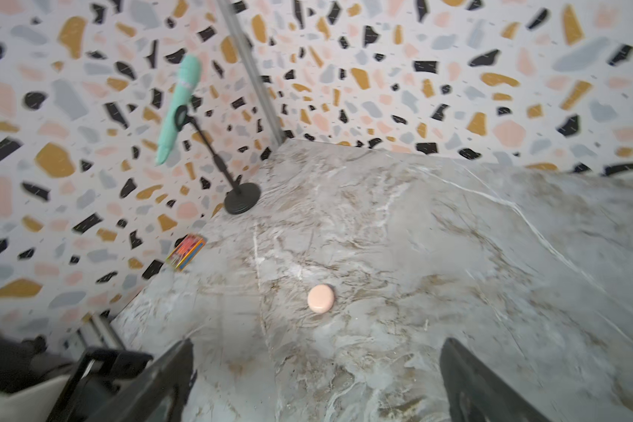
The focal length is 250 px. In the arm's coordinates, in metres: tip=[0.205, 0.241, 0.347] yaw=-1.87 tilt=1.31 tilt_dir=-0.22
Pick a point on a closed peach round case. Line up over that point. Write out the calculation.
Closed peach round case: pixel (321, 298)
Where the gripper would land: below the image
Gap right in the image ≈ -0.085 m
Gap up in the image ≈ 0.200 m
Image right, in the arm's axes = (cos(yaw), sin(yaw)) = (cos(-1.87), sin(-1.87)) = (-0.295, -0.956)
Image up, in the arm's axes = (-sin(yaw), cos(yaw)) = (0.956, -0.295)
Move = gap right × image right + gap up × image up = -0.085 × (-0.295, -0.956) + 0.200 × (0.956, -0.295) = (0.216, 0.022) m
Goal = tip + move = (0.205, 0.241) + (0.216, 0.022) = (0.421, 0.263) m
Length of the move = √(0.216² + 0.022²) = 0.217 m
Already lined up (within 0.02 m)? 0.217 ≥ 0.02, so no
